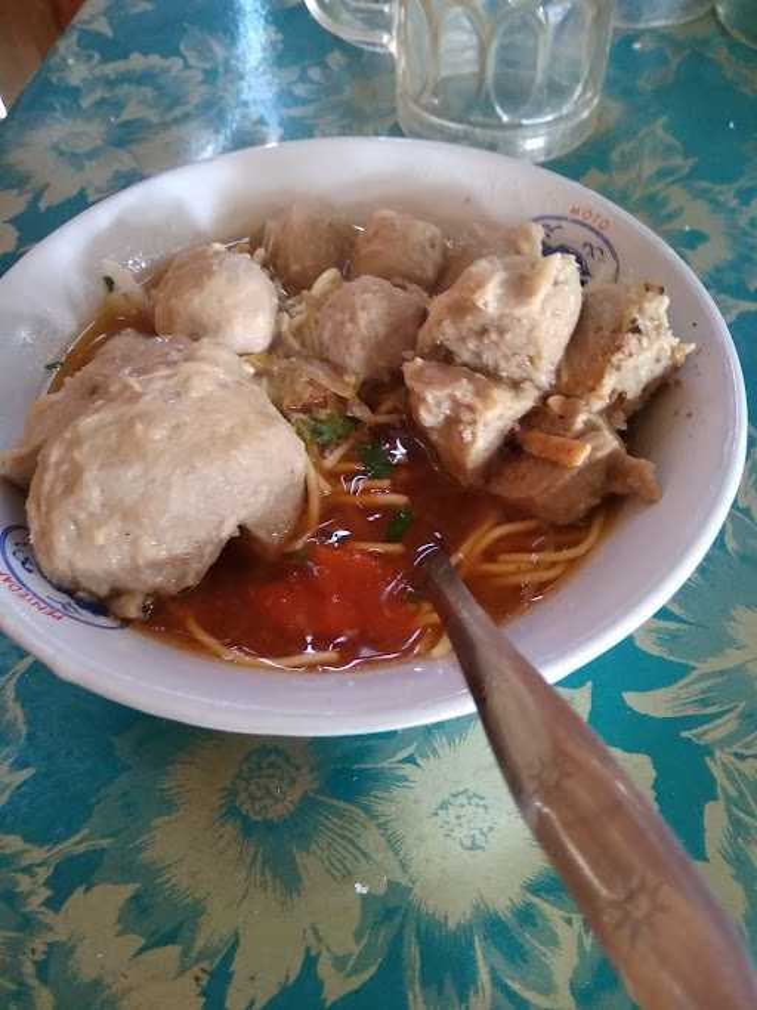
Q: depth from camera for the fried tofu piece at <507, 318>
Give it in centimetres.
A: approx. 36.1 cm
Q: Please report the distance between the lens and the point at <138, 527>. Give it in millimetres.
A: approx. 336 mm
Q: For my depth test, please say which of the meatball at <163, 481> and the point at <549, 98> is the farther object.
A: the point at <549, 98>
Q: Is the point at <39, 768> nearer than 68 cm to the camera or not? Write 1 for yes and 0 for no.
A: 1
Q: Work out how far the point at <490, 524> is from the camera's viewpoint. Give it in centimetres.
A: approx. 37.6 cm
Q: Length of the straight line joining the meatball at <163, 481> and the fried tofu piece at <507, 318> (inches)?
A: approx. 3.9 in
